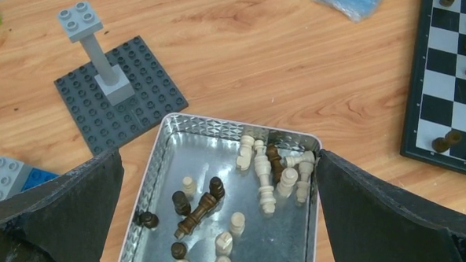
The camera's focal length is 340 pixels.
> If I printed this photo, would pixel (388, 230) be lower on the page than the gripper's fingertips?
yes
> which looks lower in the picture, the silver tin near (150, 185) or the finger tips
the silver tin near (150, 185)
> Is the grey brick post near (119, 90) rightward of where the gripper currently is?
no
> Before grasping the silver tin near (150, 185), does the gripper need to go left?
yes
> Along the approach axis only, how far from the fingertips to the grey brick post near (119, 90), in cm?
about 19.5 centimeters
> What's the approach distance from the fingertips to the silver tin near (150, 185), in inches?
about 3.6 inches
